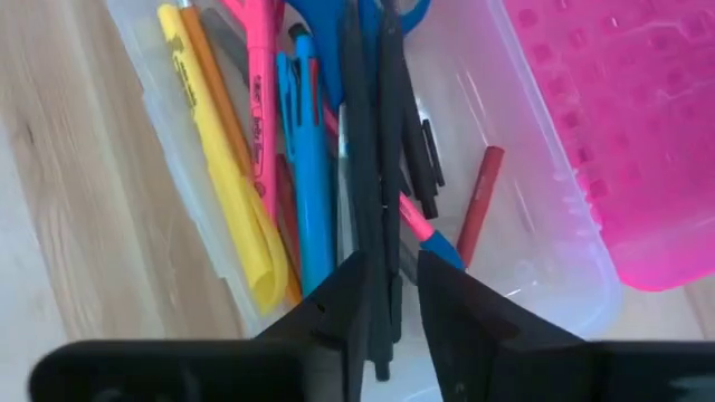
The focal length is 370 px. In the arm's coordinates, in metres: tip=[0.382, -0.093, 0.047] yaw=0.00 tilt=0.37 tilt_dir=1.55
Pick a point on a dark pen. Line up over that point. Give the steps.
Dark pen: pixel (389, 168)
Where the gripper would land: (384, 251)
Offset right in the image ~ 0.002 m
Offset up in the image ~ 0.033 m
Image right, in the arm's axes = (cos(yaw), sin(yaw)) = (cos(0.00), sin(0.00)) = (1.000, 0.000)
Image up, in the arm's axes = (-sin(yaw), cos(yaw)) = (0.000, 1.000)
Move = offset right * image right + offset up * image up = 0.002 * (1.000, 0.000) + 0.033 * (0.000, 1.000) = (0.002, 0.033) m
New position = tip + move = (0.382, -0.093) + (0.002, 0.033) = (0.384, -0.060) m
Length of the move = sqrt(0.002**2 + 0.033**2) = 0.033 m
Lined up before moving (within 0.02 m)? 0.033 >= 0.02, so no
